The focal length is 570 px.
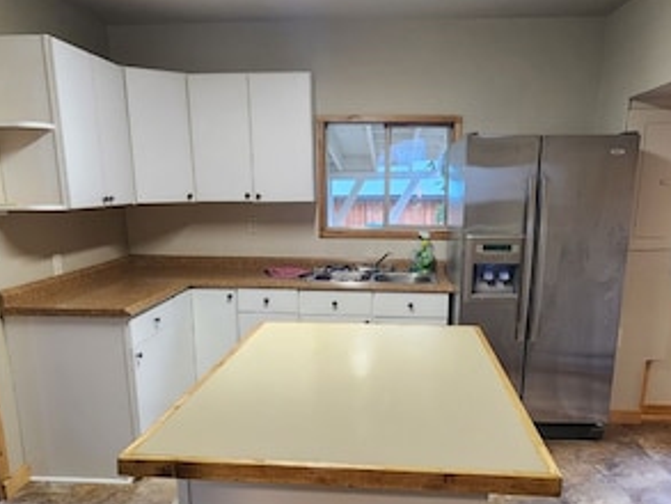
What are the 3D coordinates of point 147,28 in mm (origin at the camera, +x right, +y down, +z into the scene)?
(-1287, -1487, 4243)

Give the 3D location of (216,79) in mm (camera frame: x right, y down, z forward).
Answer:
(-768, -1081, 3945)

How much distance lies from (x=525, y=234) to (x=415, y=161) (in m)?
1.17

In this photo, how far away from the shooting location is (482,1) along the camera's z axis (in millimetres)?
3643

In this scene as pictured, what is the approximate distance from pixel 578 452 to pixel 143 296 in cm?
271

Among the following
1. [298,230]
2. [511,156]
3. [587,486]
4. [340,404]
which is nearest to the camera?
[340,404]

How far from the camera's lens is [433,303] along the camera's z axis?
3.59 metres

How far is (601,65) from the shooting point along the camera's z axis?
13.0ft

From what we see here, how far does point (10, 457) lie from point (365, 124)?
3048 millimetres

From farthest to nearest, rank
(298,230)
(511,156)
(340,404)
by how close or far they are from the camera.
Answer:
(298,230), (511,156), (340,404)

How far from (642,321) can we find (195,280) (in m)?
2.95

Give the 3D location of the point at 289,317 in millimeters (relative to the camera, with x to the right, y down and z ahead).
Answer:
(-295, 457, 3723)

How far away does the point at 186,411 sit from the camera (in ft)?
4.44

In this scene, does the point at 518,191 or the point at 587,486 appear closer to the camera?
the point at 587,486

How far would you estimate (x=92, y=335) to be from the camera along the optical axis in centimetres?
289

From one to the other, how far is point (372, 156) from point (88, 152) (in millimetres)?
1934

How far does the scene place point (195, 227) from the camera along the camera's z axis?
4.34 m

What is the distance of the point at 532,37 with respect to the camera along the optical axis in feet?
13.2

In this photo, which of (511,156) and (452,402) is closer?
(452,402)

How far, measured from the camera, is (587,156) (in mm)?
3297

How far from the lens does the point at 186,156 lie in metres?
3.98

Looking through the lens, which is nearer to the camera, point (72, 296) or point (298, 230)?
point (72, 296)

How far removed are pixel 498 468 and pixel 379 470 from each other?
23 centimetres
